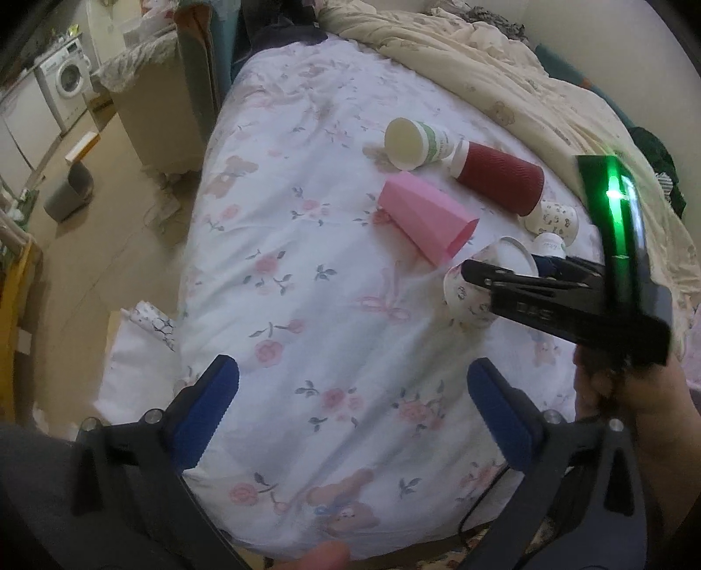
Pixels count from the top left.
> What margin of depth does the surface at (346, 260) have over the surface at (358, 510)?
10.5 centimetres.
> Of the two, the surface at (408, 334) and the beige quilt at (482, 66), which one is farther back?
The beige quilt at (482, 66).
